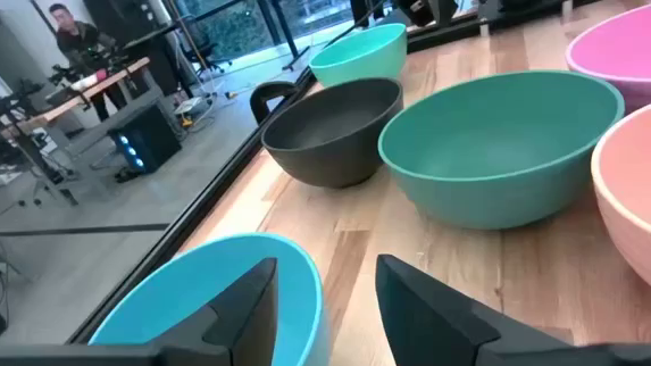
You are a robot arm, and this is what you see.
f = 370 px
Which way, and how far, should the hand shift sideways to be centered on the pink bowl at <607, 55>, in centimetres? Just the number. Count left as positive.
-25.9
Which way, and how far, should the hand shift sideways to be centered on the black bowl at <336, 115>, in centimetres? Just the number. Positive means left.
-4.3
If the hand keeps moving straight where it points, how far until the fingertips are level with the pink bowl at <607, 55>, in centimetres? Just the number.
24.1
Am I supposed to move up or down in my camera frame to point at the pink bowl at <607, 55>?
up
